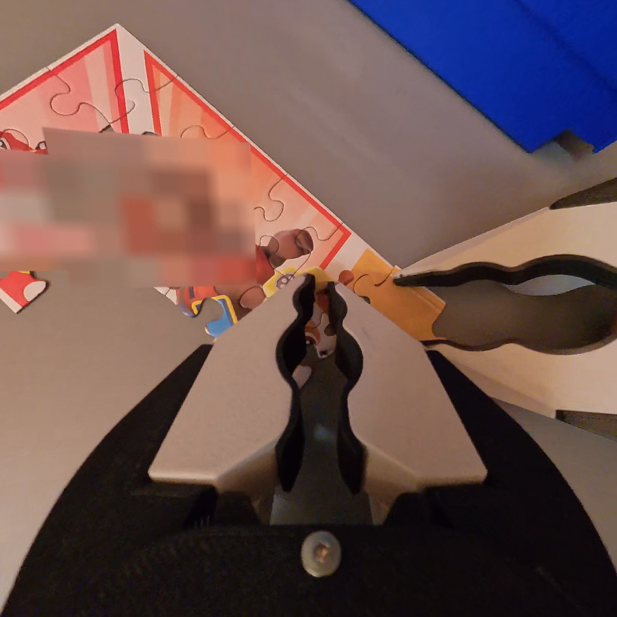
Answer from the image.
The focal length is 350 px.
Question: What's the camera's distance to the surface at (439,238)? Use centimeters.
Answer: Roughly 17.3cm

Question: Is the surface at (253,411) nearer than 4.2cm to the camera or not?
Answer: No

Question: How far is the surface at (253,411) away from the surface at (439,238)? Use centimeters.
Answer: Roughly 13.8cm

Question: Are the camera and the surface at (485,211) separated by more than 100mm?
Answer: Yes

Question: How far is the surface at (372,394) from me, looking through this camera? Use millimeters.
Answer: Roughly 81mm

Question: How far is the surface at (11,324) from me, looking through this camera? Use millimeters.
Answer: Roughly 131mm

